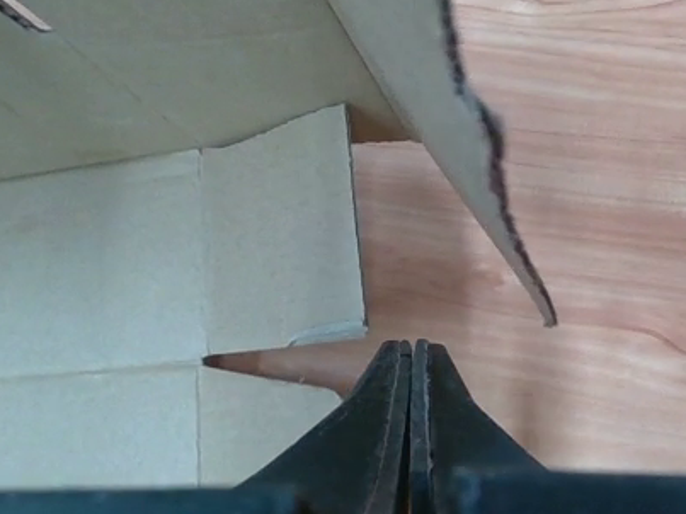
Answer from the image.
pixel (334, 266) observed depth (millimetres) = 190
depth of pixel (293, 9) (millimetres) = 155
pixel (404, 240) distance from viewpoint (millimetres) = 221
